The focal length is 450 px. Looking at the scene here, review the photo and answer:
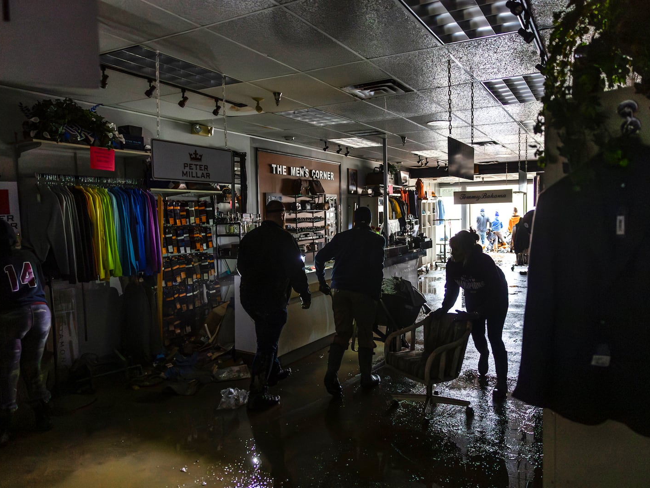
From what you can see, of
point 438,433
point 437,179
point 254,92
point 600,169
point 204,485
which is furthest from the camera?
point 437,179

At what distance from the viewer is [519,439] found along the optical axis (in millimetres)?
3378

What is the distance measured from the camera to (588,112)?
1.49m

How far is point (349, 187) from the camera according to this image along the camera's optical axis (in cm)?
1113

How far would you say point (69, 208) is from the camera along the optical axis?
14.8 feet

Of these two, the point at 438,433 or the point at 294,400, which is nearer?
the point at 438,433

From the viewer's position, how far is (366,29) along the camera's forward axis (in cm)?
341

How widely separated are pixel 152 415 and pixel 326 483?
1928mm

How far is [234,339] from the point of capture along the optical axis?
5.71 meters

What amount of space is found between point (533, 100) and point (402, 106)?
168cm

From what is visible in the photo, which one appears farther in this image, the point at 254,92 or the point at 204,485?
the point at 254,92

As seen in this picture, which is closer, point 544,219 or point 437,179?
point 544,219

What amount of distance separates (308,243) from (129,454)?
620 cm

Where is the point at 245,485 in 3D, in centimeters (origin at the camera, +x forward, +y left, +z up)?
(289, 51, -154)

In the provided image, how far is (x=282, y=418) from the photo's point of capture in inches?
151

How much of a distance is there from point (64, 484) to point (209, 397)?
1525 millimetres

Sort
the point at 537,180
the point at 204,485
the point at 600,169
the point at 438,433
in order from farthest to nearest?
1. the point at 537,180
2. the point at 438,433
3. the point at 204,485
4. the point at 600,169

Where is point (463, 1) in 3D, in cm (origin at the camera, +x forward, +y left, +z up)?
(302, -93, 163)

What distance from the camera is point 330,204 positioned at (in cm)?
1010

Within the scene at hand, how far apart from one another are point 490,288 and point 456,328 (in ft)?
1.92

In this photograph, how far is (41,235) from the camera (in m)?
4.43

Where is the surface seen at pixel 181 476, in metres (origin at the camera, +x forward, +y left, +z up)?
(3.01, 0.95, -1.54)

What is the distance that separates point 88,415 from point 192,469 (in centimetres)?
152
